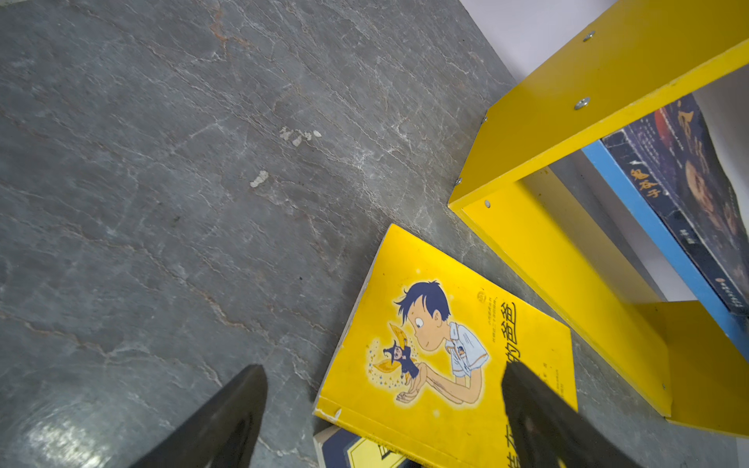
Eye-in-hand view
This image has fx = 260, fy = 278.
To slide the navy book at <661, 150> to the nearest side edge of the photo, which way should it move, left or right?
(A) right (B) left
(A) right
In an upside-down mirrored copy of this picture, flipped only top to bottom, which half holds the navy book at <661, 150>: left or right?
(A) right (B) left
(A) right
